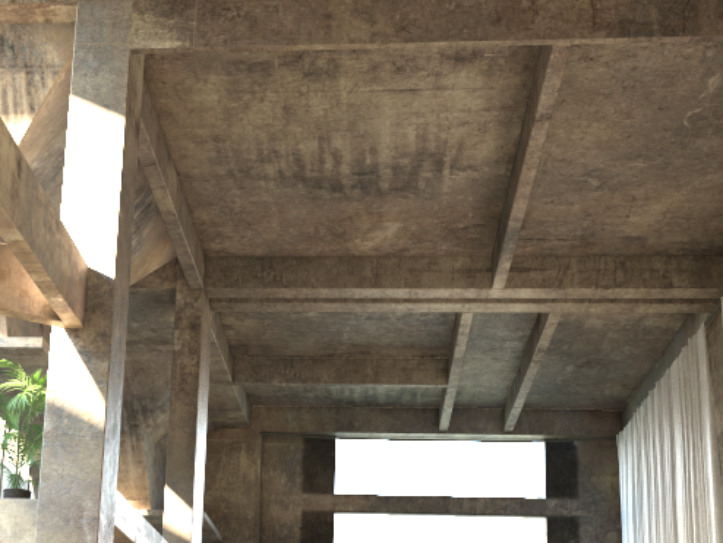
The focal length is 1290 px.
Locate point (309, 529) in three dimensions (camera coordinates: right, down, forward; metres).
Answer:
(-1.15, 5.78, 28.55)

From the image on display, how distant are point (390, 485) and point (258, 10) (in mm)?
45768

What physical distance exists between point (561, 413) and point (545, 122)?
583 inches

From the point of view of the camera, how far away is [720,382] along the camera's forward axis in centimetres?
2092

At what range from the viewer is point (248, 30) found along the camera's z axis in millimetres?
13762

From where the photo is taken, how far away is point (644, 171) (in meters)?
17.9

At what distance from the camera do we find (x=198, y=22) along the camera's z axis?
13800 millimetres

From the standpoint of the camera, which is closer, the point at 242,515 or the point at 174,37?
the point at 174,37

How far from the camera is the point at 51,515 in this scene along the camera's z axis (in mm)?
11923

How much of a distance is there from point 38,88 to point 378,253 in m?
7.45

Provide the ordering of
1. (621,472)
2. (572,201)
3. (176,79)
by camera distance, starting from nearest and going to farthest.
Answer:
(176,79), (572,201), (621,472)

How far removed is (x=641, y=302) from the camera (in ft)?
69.1

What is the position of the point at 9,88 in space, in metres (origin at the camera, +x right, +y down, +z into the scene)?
(-3.96, -2.06, 14.48)

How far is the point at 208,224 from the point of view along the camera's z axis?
64.0 feet

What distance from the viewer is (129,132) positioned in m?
13.6

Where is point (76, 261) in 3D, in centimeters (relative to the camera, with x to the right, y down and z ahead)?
(-275, -11, 1232)

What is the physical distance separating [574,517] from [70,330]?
18.4 m

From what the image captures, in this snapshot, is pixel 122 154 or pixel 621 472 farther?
pixel 621 472

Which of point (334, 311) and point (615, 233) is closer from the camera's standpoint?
point (615, 233)

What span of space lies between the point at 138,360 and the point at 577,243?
8762 mm

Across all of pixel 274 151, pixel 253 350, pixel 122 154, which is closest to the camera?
pixel 122 154

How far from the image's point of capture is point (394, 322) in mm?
23693

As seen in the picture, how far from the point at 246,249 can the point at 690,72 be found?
7.66 meters
